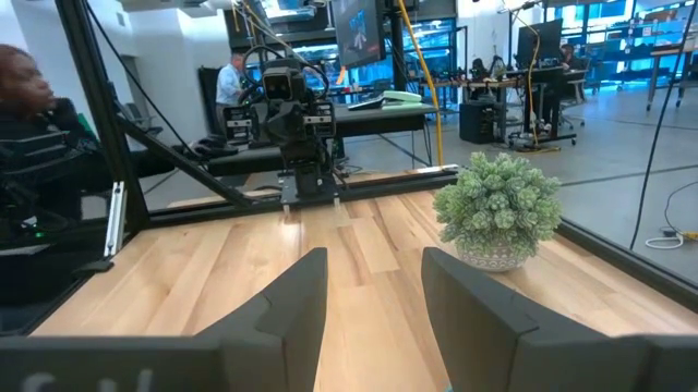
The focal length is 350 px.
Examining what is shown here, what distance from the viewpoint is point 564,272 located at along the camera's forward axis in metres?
0.435

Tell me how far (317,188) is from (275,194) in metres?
0.103

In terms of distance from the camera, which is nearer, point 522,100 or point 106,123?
point 106,123

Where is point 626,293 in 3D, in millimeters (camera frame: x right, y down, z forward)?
(310, 106, 385)

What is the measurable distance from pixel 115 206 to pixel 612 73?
6425 millimetres

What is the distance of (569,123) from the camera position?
4.898 meters

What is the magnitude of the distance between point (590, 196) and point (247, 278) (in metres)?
3.044

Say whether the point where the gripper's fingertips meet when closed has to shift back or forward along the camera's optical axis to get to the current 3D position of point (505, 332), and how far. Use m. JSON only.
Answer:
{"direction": "back", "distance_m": 0.048}

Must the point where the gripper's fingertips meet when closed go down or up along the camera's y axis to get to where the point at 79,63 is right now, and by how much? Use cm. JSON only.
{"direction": "up", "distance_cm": 25.8}

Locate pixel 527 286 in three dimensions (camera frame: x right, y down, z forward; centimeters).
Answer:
(21.6, 10.6, 41.7)

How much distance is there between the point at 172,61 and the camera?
5180mm

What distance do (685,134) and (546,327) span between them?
576.7 centimetres

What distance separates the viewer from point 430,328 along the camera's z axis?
36.8 centimetres

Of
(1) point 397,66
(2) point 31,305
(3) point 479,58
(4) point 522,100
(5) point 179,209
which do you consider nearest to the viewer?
(2) point 31,305

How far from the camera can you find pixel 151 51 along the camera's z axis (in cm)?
512.8

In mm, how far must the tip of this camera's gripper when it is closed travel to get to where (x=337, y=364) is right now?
266

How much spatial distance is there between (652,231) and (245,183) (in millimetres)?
2466

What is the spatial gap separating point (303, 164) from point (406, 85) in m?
0.858

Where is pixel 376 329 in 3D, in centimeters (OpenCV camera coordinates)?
(3.3, 14.0, 37.5)

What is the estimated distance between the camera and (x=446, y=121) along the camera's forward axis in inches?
215.04

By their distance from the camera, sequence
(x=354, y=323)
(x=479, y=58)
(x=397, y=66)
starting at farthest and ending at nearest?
(x=479, y=58) → (x=397, y=66) → (x=354, y=323)

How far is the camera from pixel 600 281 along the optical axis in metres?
0.411

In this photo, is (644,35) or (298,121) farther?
(644,35)

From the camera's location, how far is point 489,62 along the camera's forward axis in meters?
5.097

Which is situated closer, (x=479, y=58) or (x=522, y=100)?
(x=522, y=100)

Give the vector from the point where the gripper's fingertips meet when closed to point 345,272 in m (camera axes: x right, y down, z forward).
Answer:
(-0.011, 0.087, 0.385)

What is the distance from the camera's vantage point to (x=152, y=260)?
596 mm
